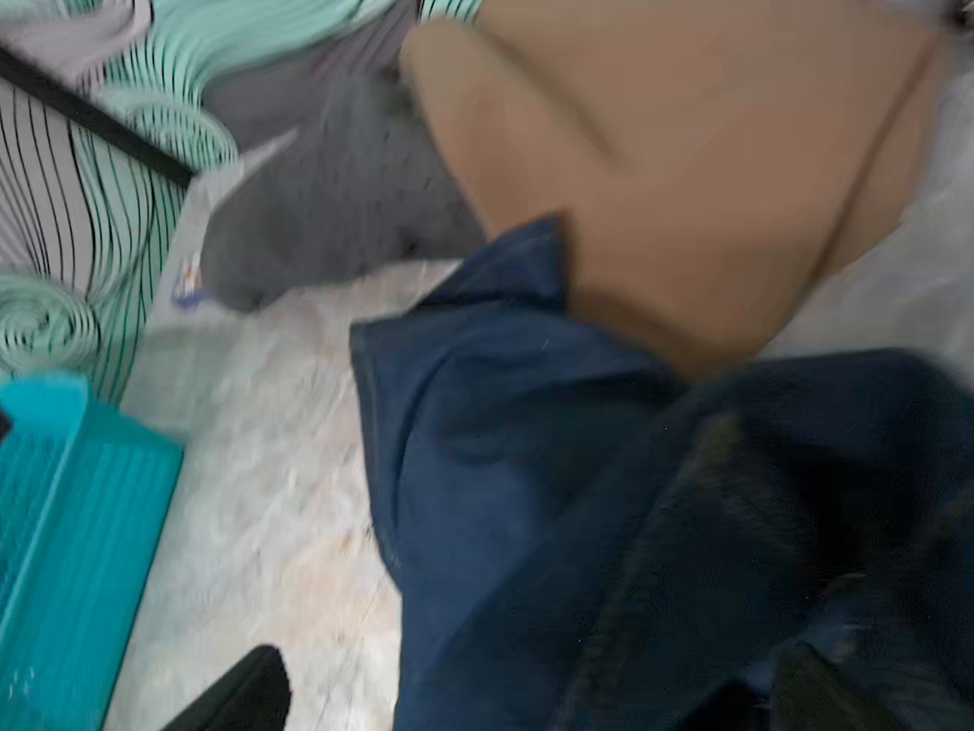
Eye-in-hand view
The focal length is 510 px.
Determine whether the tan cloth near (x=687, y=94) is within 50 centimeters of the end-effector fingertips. yes
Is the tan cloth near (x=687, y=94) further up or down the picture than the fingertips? up
